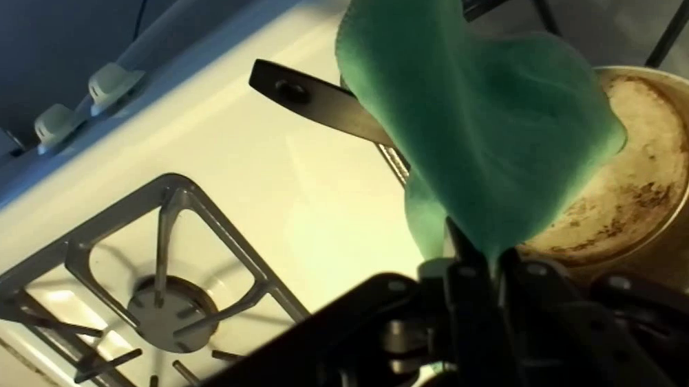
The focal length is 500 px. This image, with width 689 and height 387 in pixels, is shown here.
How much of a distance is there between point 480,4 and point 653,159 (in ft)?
0.45

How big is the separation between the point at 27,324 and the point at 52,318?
0.02m

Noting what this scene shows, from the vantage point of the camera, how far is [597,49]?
0.30 metres

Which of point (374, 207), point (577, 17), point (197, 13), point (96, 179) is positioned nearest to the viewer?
point (577, 17)

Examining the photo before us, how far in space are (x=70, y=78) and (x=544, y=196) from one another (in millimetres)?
1589

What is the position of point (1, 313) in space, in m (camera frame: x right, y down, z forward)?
(-0.322, 0.113, 0.506)

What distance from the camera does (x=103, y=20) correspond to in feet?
4.48

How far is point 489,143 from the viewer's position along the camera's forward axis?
6.24 inches

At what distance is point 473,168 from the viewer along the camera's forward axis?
5.95 inches

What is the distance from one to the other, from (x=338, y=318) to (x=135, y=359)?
50.6cm

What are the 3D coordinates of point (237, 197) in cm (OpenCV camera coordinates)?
(-8.4, 0.3, 40.9)

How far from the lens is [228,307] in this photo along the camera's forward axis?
1.481 ft

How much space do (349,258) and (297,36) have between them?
18.5cm

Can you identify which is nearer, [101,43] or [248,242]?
[248,242]

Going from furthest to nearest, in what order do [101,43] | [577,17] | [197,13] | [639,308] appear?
[101,43] → [197,13] → [577,17] → [639,308]

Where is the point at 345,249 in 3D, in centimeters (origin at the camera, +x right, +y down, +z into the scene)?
(0.2, 4.6, 41.6)

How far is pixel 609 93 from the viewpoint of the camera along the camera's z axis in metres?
0.27

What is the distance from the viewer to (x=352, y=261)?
0.42 m

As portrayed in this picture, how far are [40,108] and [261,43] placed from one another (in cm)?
147.1

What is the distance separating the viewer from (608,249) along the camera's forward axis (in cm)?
31.9

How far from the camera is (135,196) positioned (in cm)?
42.2

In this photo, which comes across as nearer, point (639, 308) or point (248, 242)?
point (639, 308)

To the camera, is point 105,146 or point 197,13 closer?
point 105,146
